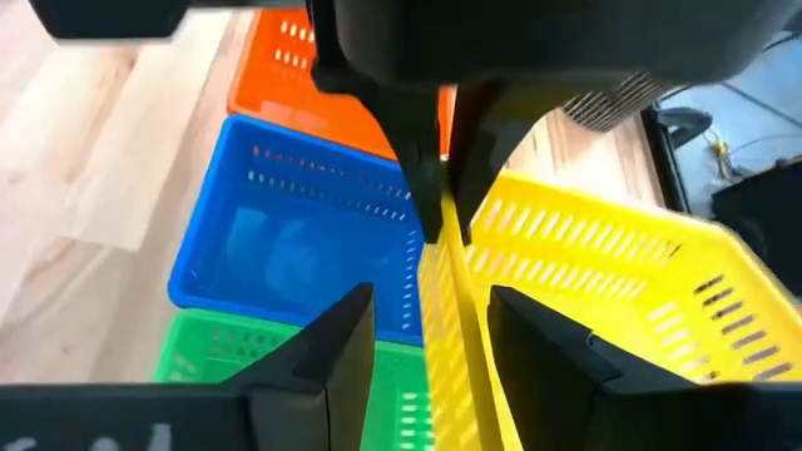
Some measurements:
Quick one: is the green basket at x=216, y=342 farther from the lens than the blue basket at x=305, y=229, or closer? Format: JSON
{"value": "closer"}
Is the green basket at x=216, y=342 a place that the orange basket at x=273, y=94 reaches by moving closer to the camera or farther from the camera? Format: JSON
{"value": "closer"}
To put the blue basket at x=305, y=229 at the green basket at x=216, y=342, which way in the frame must it move? Answer with up or down. Format: JSON
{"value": "down"}
Quick one: left or right to back the gripper off from the green basket at x=216, y=342? Format: JSON
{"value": "right"}
To get the orange basket at x=273, y=94 to the green basket at x=216, y=342, which way does it have to go in the frame: down or up? Format: JSON
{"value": "down"}
From the camera's view, does the gripper sit left or right of the orange basket at x=273, y=94? Format: JSON
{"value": "right"}
are your jaws left of the blue basket at x=305, y=229? Format: JSON
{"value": false}
